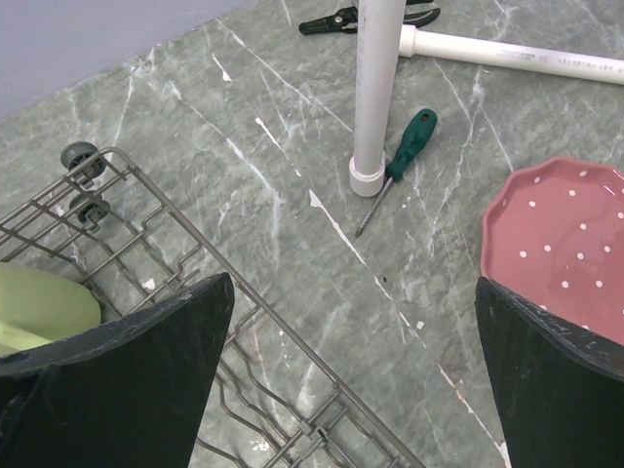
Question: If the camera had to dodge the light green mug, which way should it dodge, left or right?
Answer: Right.

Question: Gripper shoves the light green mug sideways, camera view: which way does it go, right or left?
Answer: Left.

